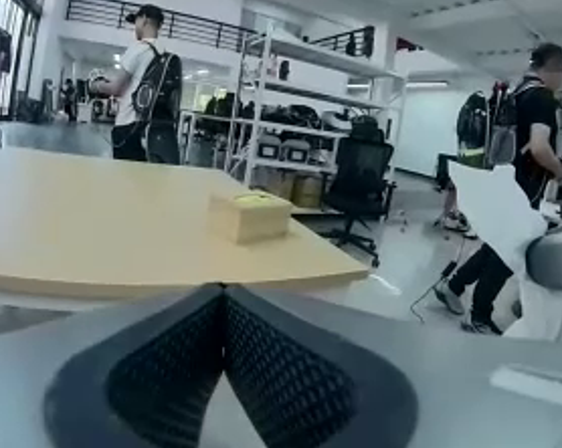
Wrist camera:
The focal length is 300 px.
pixel of the box ... x=253, y=214
distance between the spot at pixel x=429, y=257 and the spot at pixel x=140, y=251 ... 2.89 meters
camera range to the spot at pixel x=431, y=204 ... 4.89 meters
